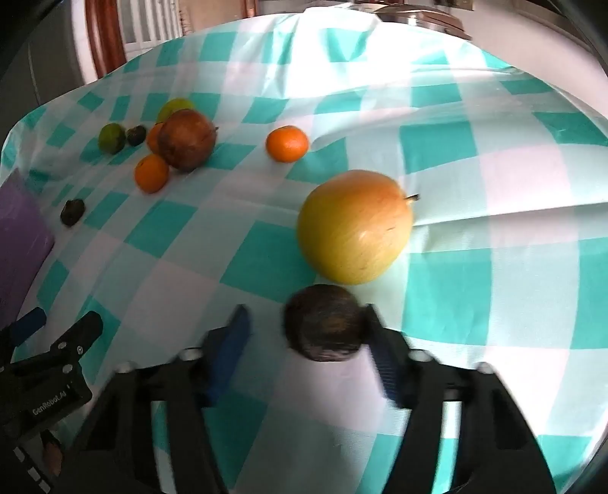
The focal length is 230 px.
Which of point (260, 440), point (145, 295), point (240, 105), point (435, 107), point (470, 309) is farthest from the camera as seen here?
point (240, 105)

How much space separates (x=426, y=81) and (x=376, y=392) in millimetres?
305

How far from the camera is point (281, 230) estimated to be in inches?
6.47

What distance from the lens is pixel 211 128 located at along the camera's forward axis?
0.203 metres

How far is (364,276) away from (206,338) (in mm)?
79

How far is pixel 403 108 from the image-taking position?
0.186 metres

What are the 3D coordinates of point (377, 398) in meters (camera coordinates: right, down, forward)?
(0.036, 0.073, 0.097)

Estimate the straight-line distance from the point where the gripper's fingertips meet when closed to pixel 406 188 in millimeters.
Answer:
109

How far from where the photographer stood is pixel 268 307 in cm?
13.0

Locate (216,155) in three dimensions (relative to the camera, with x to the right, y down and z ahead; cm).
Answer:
(-10.0, -10.9, 23.4)

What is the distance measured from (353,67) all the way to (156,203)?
28.6 cm

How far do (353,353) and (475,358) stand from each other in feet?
0.243

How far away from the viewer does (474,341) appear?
10.1 cm

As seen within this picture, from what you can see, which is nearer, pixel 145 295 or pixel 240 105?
pixel 145 295

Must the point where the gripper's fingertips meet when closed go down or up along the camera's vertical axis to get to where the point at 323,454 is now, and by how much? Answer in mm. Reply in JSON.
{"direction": "down", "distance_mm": 59}

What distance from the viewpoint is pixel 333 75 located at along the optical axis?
245mm

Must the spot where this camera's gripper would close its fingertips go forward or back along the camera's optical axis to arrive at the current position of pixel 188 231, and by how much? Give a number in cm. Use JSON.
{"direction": "forward", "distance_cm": 3.7}

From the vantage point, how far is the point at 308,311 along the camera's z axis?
0.106 meters

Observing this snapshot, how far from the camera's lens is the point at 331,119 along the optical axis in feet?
0.752

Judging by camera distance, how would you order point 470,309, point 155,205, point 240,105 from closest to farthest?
point 470,309 < point 155,205 < point 240,105

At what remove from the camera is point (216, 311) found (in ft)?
0.419

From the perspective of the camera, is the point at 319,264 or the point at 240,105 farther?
the point at 240,105

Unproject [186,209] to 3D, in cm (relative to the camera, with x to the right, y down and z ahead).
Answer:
(-10.3, -3.8, 18.2)

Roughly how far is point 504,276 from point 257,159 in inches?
9.13

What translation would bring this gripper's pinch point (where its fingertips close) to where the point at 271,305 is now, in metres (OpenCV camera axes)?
(-0.020, -0.007, 0.001)

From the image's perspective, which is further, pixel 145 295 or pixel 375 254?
pixel 145 295

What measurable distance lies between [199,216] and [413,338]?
6.95 inches
